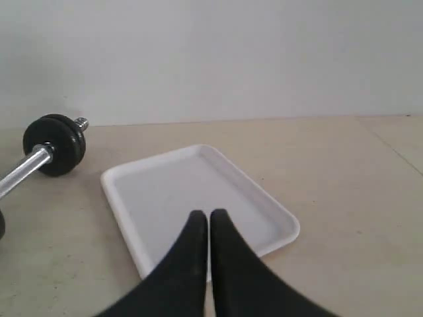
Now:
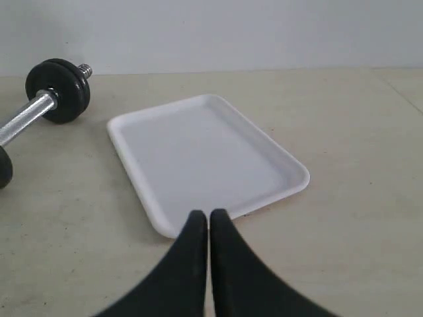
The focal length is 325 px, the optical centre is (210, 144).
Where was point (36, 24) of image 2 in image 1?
[36, 81]
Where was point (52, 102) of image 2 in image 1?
[48, 155]
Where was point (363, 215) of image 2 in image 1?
[354, 267]
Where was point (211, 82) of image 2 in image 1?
[203, 132]
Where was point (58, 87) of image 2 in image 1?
[54, 141]
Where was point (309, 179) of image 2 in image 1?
[299, 229]
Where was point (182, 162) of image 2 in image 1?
[174, 213]
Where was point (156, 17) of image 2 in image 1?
[150, 73]
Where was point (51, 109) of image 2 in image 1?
[46, 163]
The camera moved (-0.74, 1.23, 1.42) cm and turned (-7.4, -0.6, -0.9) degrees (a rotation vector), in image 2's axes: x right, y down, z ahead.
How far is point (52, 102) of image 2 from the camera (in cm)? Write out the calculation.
Match in image 1: (48, 155)
Lens distortion: small
Without the rotation = (48, 155) rotated by (7.4, 0.6, 0.9) degrees = (52, 110)
Disparity in y = 110 − 102 = 8 px, too small to triangulate
Depth ≈ 46.3 cm
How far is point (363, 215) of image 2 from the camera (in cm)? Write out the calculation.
Match in image 1: (354, 267)
Lens distortion: small
Without the rotation = (354, 267) rotated by (7.4, 0.6, 0.9) degrees = (351, 224)
Disparity in x = 351 − 363 = -12 px
Pixels from centre = 351 − 210 = 141 px
Depth = (focal length × move right − pixels from centre × move ahead) ÷ disparity = (325 × (-0.74) − 141 × 1.42) ÷ (-12) = (-240.5 − 200.22) ÷ (-12) = -440.72 ÷ (-12) = 36.7 cm
